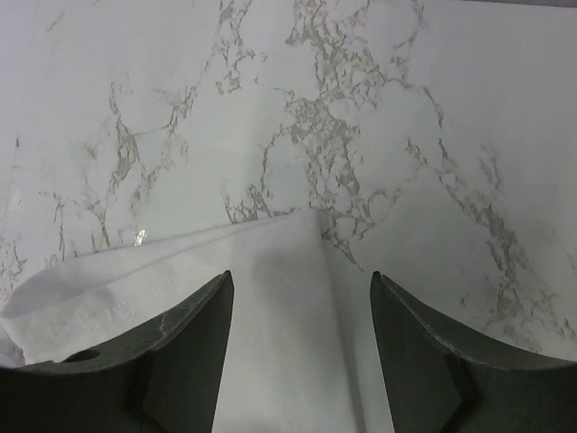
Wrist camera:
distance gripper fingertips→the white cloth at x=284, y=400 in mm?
57

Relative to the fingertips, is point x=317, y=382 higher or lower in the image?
lower

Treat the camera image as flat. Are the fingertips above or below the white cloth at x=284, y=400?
above

